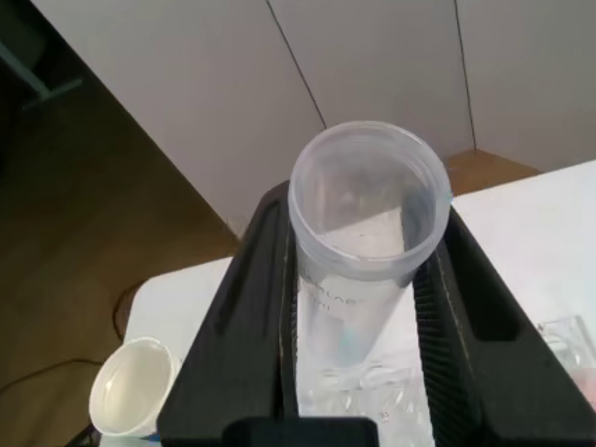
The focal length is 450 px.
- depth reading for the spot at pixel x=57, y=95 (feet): 9.5
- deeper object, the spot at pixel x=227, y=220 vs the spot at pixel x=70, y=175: spot at pixel x=70, y=175
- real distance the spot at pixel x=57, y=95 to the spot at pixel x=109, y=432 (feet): 10.1
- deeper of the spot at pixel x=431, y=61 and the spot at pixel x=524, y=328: spot at pixel x=431, y=61
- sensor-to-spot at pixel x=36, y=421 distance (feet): 4.8
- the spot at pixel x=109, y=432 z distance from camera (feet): 1.1
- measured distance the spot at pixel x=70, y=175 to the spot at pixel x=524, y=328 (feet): 8.3
